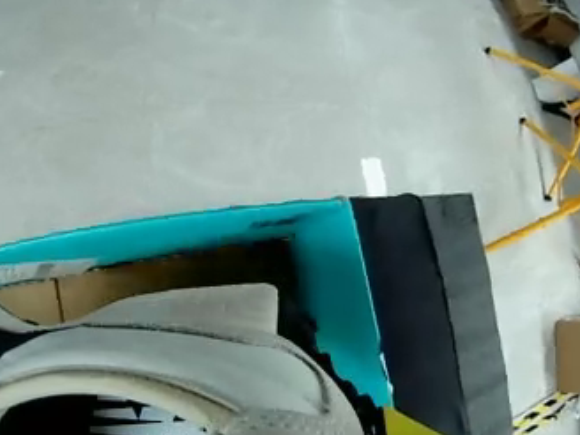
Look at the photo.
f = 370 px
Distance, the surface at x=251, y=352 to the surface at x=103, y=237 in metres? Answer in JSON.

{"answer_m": 0.186}

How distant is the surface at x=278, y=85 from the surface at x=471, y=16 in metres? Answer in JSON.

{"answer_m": 1.478}

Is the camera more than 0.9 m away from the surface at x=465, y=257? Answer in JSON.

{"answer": false}

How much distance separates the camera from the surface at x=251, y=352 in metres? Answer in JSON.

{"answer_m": 0.084}

